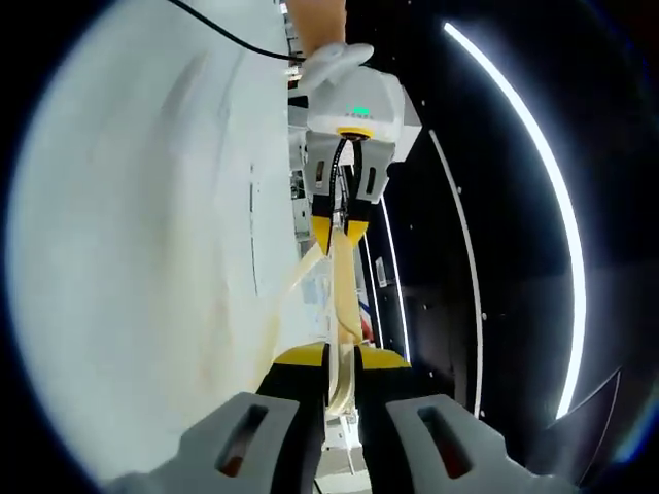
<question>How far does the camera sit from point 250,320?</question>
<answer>I'd say 0.327 m.</answer>
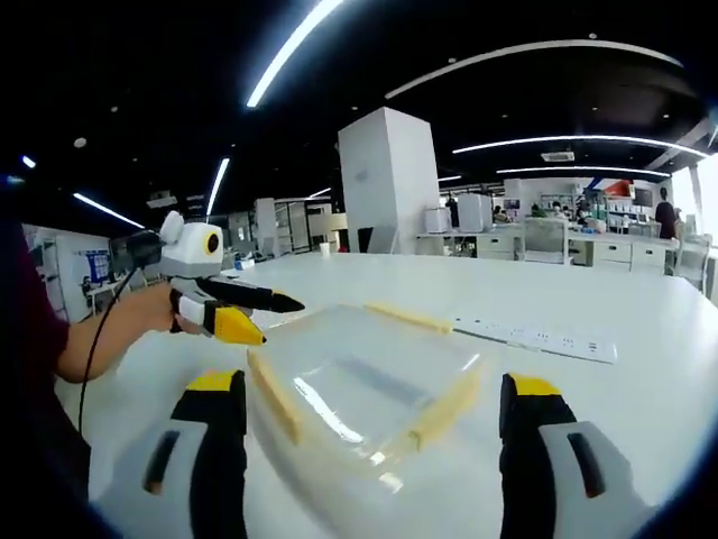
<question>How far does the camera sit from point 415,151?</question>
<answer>I'd say 3.067 m.</answer>
